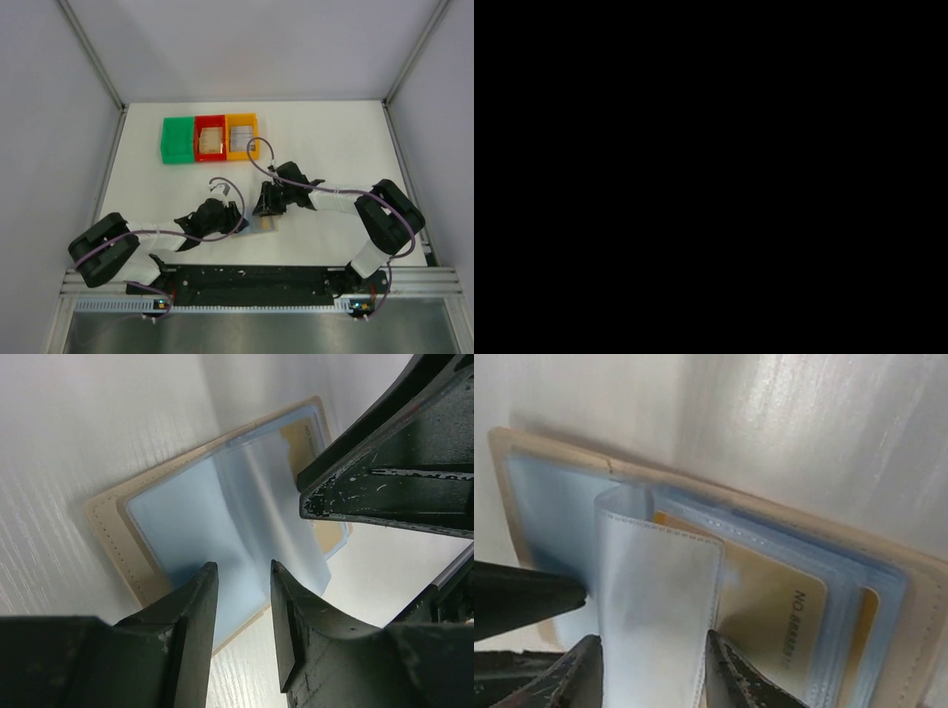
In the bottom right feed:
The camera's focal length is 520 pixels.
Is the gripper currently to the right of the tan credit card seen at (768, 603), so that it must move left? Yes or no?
No

